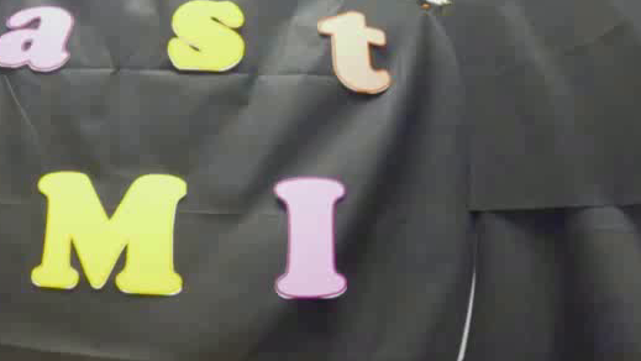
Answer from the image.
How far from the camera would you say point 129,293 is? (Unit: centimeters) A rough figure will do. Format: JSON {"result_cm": 75}
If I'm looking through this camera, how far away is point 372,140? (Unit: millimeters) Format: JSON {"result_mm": 978}
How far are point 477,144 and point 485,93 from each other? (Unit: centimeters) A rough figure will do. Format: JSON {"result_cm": 16}
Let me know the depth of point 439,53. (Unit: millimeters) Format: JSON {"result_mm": 1114}
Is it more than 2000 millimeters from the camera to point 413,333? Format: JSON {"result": false}
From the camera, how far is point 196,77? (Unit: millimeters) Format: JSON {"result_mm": 928}
